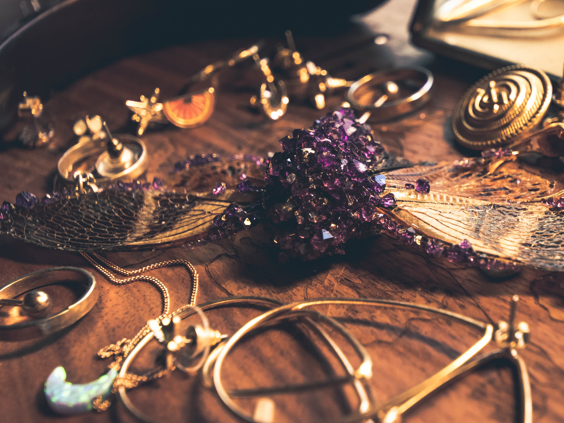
From where the picture was taken, the engraved gold disc is about 184 millimetres away.
From the camera, point (104, 47) is more distant than the opal crescent moon pendant at pixel (76, 391) by 89 millimetres.
The estimated depth of point (93, 368) from the camera is 148 millimetres.
Along the camera's viewing axis, point (323, 338) is 149 millimetres out.
Point (439, 328) lies at roughly 149 millimetres from the camera.
The direct distance between the opal crescent moon pendant at pixel (76, 391) and the engraved gold disc at pixel (502, 107) works out to 102 millimetres.
A string stretched from point (93, 368) to point (323, 338) would measure 40 millimetres.
